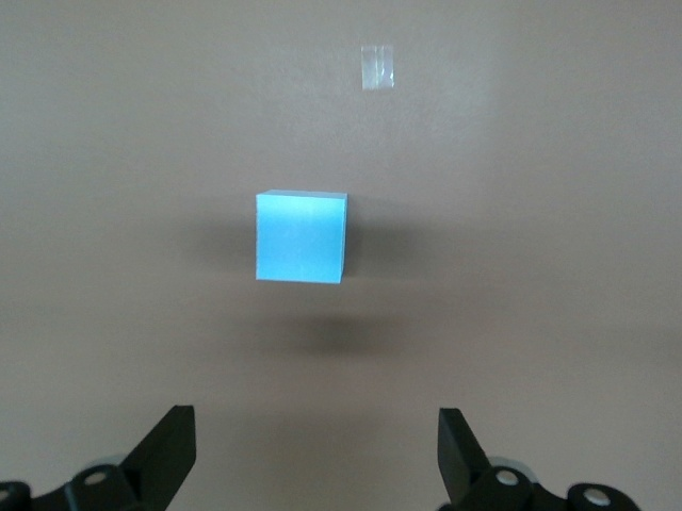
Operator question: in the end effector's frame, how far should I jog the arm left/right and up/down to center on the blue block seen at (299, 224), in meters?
0.020 m left, then 0.076 m up
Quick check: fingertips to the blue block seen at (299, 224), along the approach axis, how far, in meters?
0.124 m
